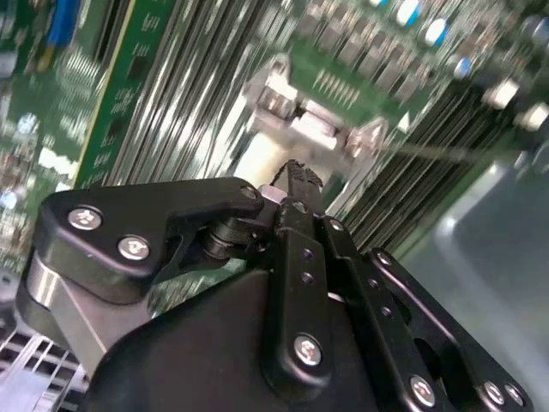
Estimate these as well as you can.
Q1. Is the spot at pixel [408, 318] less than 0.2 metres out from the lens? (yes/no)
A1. yes

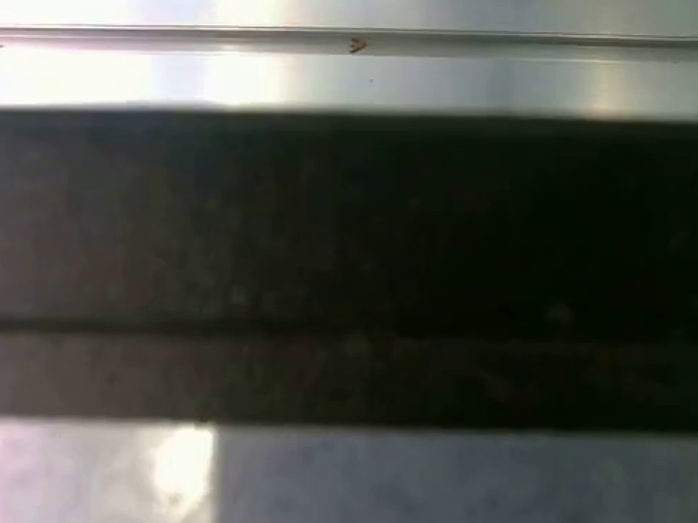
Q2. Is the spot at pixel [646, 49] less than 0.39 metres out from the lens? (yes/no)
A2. yes

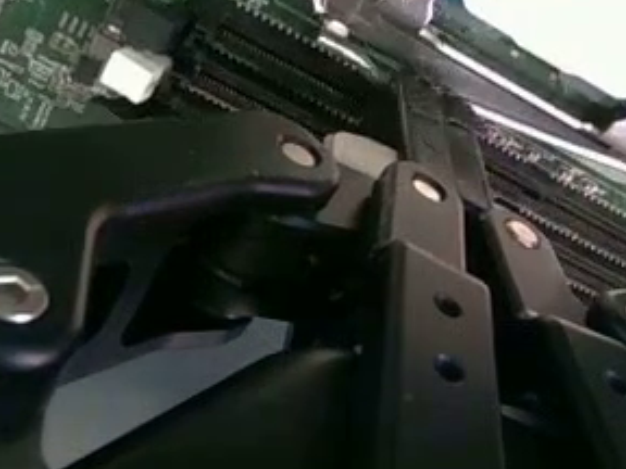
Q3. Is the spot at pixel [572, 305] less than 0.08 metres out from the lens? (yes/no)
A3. no

